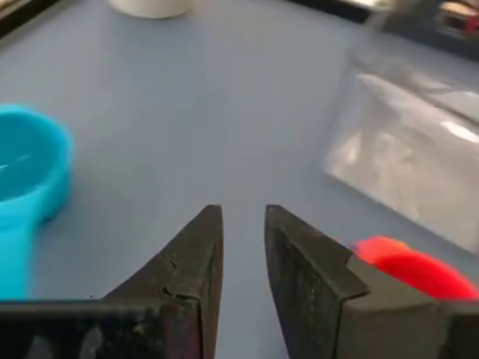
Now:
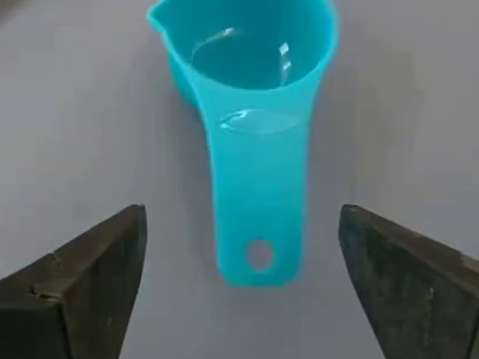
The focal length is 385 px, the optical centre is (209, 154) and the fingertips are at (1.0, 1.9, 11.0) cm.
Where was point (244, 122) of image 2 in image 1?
out of view
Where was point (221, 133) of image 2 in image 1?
out of view
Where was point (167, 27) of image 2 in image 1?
out of view
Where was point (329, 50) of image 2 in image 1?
[61, 165]
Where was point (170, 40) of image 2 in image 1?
out of view
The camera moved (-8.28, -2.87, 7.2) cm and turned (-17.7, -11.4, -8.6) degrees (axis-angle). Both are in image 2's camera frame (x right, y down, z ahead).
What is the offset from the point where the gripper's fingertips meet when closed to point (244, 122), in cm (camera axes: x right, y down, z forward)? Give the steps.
In image 1: out of view, so can't triangulate
Depth by eye ≈ 13.0 cm
Right of the camera = (x - centre x) × depth / focal length = (244 - 209) × 13.0 / 385 = 1.2 cm
Down from the camera = (y - centre y) × depth / focal length = (122 - 154) × 13.0 / 385 = -1.1 cm
Offset = (right, down, depth) - fingertips = (1.2, -1.1, 13.0) - (1.0, 1.9, 11.0) = (0.2, -3.0, 2.0) cm
Between the fingers? no
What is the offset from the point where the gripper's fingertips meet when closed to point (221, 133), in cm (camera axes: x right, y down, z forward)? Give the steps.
In image 1: out of view, so can't triangulate
Depth by eye ≈ 13.0 cm
Right of the camera = (x - centre x) × depth / focal length = (221 - 209) × 13.0 / 385 = 0.4 cm
Down from the camera = (y - centre y) × depth / focal length = (133 - 154) × 13.0 / 385 = -0.7 cm
Offset = (right, down, depth) - fingertips = (0.4, -0.7, 13.0) - (1.0, 1.9, 11.0) = (-0.6, -2.6, 2.0) cm
Between the fingers? no
